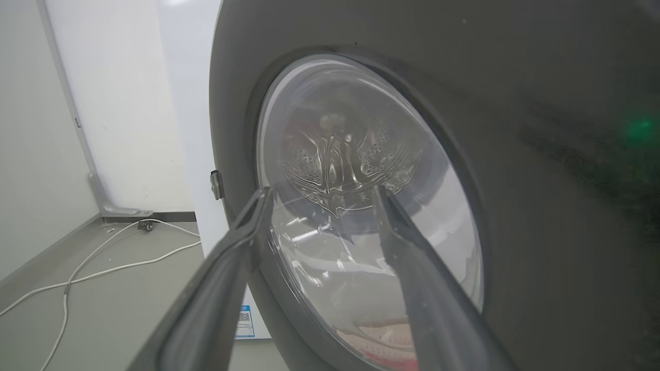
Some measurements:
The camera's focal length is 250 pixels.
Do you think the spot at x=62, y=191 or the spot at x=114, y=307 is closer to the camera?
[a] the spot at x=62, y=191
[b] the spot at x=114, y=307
[b] the spot at x=114, y=307
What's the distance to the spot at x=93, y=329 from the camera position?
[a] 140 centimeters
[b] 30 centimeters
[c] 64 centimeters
[c] 64 centimeters
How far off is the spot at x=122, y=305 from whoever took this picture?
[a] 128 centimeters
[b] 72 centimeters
[b] 72 centimeters
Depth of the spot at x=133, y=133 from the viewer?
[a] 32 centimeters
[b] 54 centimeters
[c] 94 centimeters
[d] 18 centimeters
[c] 94 centimeters
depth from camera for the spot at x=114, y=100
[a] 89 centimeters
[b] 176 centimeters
[a] 89 centimeters
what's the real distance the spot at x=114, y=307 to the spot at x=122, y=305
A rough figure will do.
2 centimeters
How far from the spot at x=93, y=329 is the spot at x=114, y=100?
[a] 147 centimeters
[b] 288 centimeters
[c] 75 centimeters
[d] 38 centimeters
[c] 75 centimeters
